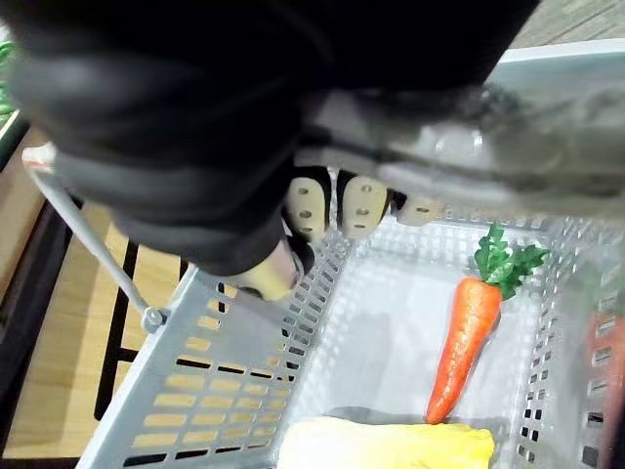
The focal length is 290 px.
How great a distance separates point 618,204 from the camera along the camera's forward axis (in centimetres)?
5.2

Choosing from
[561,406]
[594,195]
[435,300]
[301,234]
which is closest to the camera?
[594,195]

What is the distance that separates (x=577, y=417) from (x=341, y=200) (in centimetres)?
17.1

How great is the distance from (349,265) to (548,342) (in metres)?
0.205

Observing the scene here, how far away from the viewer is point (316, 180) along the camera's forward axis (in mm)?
90

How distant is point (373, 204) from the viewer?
0.097m

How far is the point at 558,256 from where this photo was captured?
253 millimetres

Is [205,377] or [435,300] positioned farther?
[435,300]

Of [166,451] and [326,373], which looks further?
[326,373]

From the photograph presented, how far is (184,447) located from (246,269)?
205 millimetres

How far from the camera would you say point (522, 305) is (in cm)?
27.6

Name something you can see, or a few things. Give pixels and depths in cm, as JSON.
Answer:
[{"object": "carrot", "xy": [468, 333], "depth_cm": 26.7}]

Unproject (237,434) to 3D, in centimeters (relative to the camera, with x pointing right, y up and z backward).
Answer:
(-5.9, -16.7, -26.1)

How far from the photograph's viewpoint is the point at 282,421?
312mm

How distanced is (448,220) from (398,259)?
72mm

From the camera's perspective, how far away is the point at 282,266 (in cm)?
10.0

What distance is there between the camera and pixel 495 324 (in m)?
0.277

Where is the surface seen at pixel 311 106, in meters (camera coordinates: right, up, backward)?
(0.001, 0.029, -0.061)
